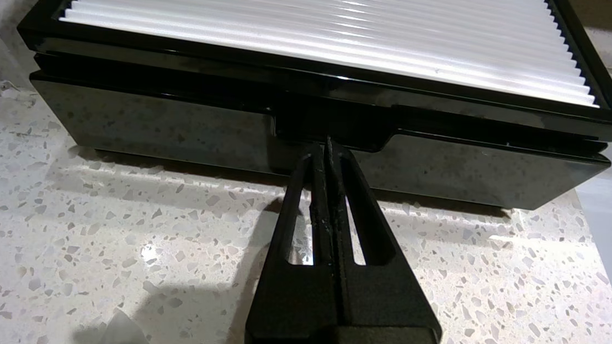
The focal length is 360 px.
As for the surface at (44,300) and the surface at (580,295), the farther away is the surface at (580,295).
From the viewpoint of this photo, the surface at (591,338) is 0.157 meters away.
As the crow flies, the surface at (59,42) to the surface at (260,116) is 0.069 meters.
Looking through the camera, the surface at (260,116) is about 0.128 meters away.
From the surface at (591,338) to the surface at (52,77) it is 0.237 meters.
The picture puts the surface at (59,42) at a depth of 0.113 meters.
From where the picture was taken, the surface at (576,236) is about 0.183 meters away.
